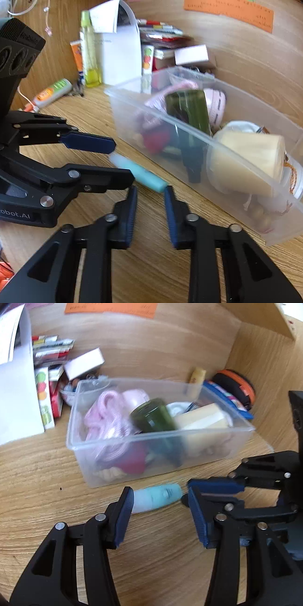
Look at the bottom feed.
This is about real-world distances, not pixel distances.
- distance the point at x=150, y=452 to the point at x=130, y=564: 114 mm
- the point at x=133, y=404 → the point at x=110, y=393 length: 38 mm
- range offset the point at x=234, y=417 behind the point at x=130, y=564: 112 mm
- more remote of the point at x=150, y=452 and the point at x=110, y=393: The point at x=110, y=393
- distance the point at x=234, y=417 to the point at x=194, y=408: 86 mm
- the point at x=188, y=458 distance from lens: 182 mm
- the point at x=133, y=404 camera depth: 200 mm
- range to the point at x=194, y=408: 200 mm
